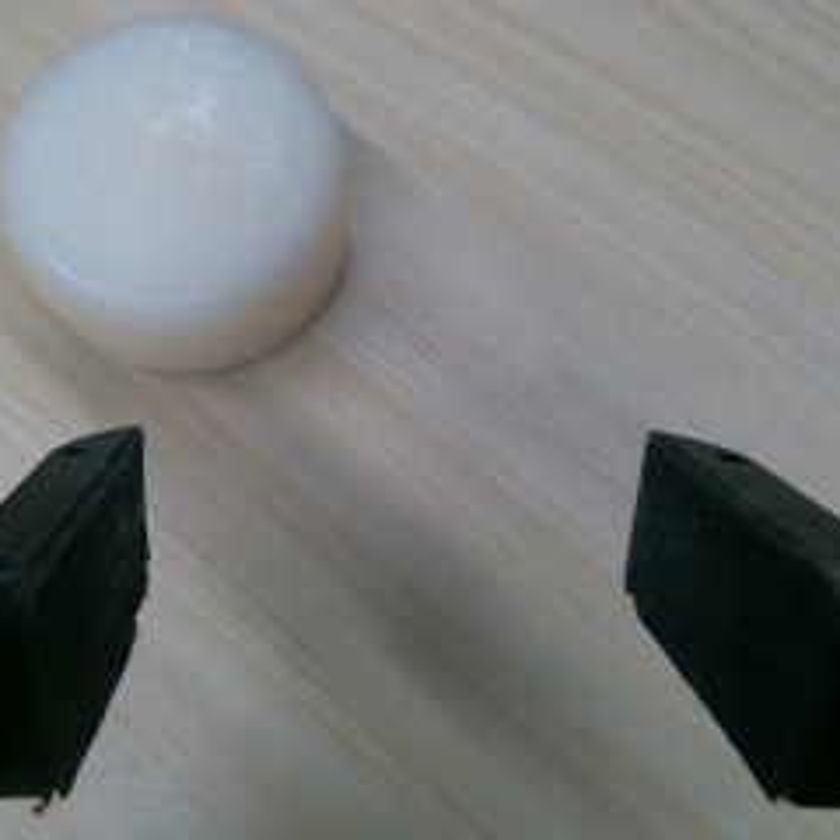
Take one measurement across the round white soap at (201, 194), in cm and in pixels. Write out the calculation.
True size ≈ 6.1 cm
Endpoints: (5, 194), (344, 194)
Size in pixels = 344 - 5 = 339 px
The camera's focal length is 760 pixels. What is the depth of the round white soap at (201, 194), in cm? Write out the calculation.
Distance = focal length * true size / size in pixels = 760 * 6.1 / 339 = 13.7 cm
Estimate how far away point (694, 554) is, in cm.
8.5
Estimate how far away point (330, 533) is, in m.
0.155
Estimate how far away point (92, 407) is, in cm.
16.3
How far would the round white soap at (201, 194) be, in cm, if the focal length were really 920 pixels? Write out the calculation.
Distance = focal length * true size / size in pixels = 920 * 6.1 / 339 = 16.6 cm
